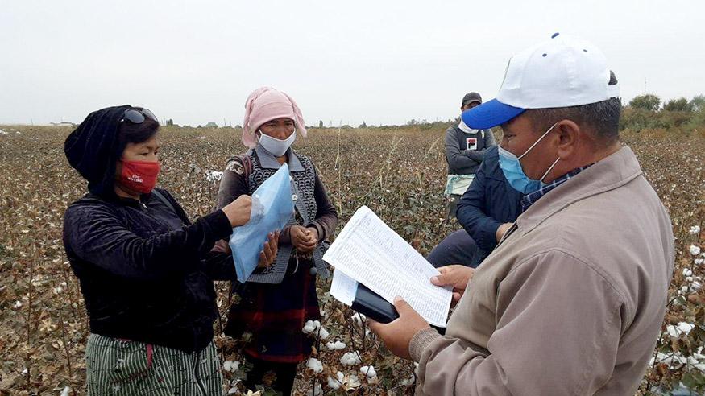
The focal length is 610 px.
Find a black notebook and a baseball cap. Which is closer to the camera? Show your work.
Black notebook: pixel (373, 305), depth ~ 112.3 cm
Baseball cap: pixel (548, 81), depth ~ 94.0 cm
Compare the depths: 94.0 < 112.3
Closer: baseball cap
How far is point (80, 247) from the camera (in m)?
1.232
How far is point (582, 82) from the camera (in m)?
0.929
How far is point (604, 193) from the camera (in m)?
0.903
